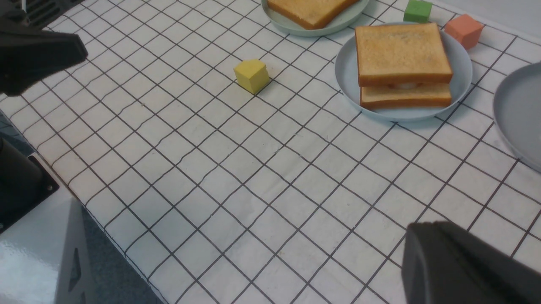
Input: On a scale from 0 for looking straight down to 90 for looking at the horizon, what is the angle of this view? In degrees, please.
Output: 34
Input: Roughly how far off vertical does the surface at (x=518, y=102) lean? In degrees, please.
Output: 86
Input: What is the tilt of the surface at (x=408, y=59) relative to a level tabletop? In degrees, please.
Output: 8
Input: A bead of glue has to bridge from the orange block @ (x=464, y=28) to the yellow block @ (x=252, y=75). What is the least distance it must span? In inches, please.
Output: 10.6
